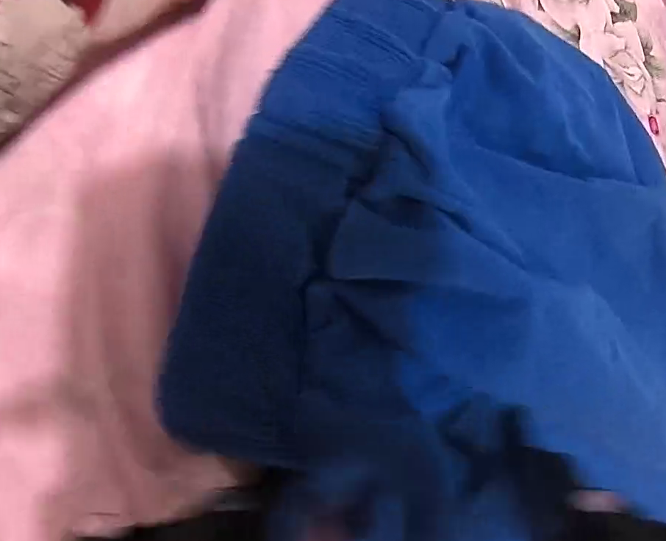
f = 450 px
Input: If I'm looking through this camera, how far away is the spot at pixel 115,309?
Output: about 11.1 cm
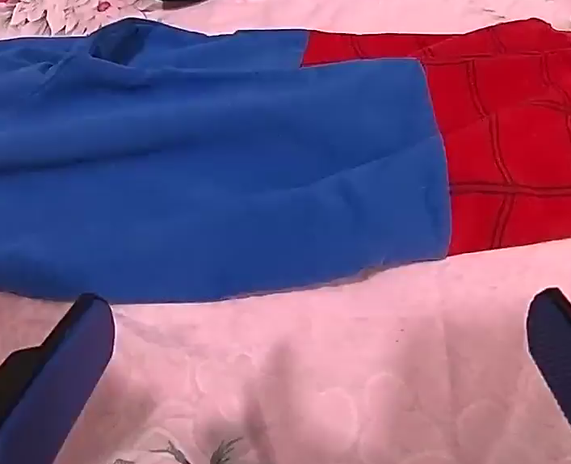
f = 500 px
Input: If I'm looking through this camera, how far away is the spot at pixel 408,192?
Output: about 22.6 cm
